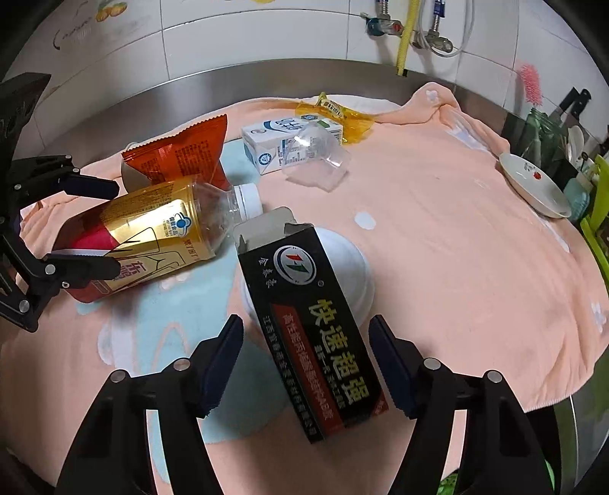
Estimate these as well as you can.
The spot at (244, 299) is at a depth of 15.6 centimetres.
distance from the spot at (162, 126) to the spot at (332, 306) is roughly 41.6 centimetres
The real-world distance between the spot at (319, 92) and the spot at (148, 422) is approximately 50.3 centimetres.
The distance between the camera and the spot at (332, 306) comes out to 11.2 centimetres.
